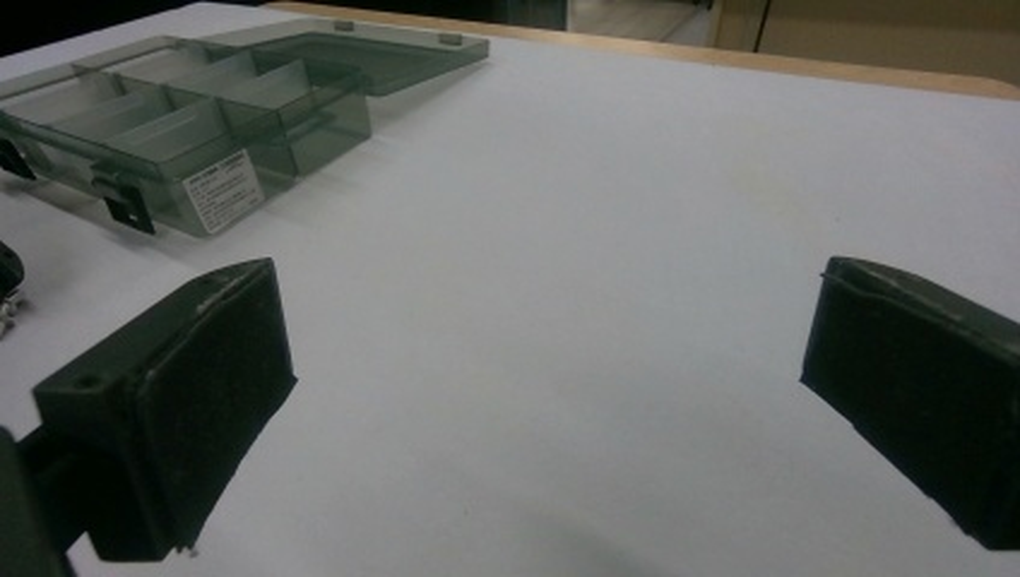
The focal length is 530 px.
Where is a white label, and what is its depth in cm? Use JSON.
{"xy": [224, 191], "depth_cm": 24.7}
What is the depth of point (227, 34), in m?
0.515
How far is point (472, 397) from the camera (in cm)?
17.6
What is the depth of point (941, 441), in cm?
6.8
